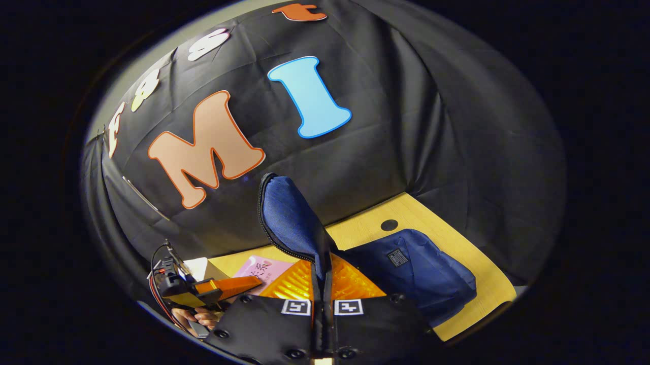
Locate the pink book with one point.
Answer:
(261,267)

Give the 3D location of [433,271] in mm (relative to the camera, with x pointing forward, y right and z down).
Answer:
(205, 198, 175)

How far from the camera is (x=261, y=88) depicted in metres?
0.37

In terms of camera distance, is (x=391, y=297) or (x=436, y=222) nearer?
(x=391, y=297)

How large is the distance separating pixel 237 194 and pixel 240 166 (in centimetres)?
11.0

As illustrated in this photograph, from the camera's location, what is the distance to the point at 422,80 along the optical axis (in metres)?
0.37

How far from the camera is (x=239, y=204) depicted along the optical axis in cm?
48.7

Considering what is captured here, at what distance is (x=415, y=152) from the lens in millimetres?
491

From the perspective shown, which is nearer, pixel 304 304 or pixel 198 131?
pixel 304 304

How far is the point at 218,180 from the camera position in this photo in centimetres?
43.5

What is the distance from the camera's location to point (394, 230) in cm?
43.0

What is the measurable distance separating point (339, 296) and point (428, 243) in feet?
0.91

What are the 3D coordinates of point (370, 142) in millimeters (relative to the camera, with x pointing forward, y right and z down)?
(465, 141, -156)

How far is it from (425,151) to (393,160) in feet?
0.45

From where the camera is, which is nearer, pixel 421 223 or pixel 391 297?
pixel 391 297

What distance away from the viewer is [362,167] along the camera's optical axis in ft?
1.62

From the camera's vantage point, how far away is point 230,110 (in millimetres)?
373

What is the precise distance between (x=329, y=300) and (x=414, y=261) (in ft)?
0.86
